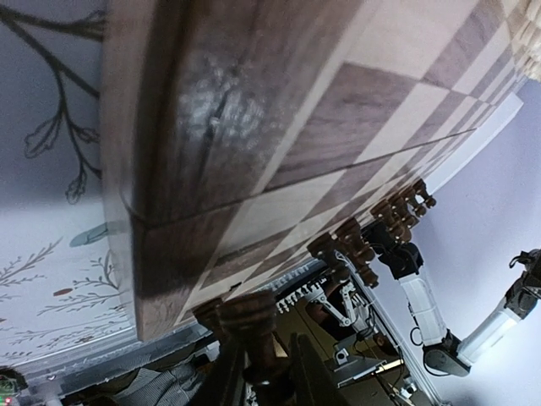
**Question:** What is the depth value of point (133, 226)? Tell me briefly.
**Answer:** It's 4.2 cm away.

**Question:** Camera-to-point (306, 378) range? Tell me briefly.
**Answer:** Maybe 6.6 cm.

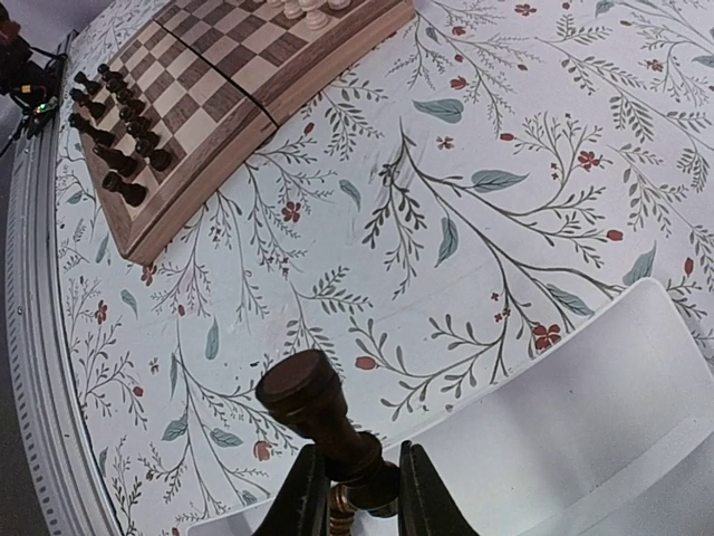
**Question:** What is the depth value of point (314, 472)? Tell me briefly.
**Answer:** It's 7.4 cm away.

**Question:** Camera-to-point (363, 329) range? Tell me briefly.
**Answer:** Maybe 19.8 cm.

